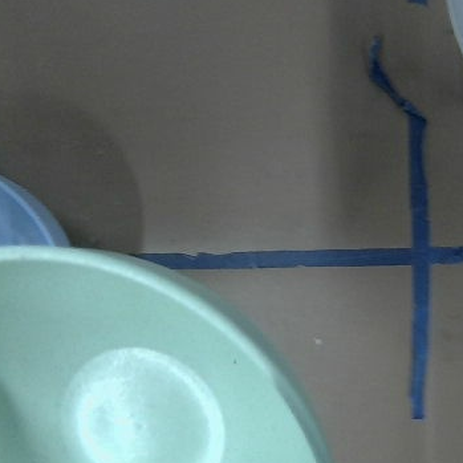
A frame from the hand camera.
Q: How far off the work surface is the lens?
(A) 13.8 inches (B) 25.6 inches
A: A
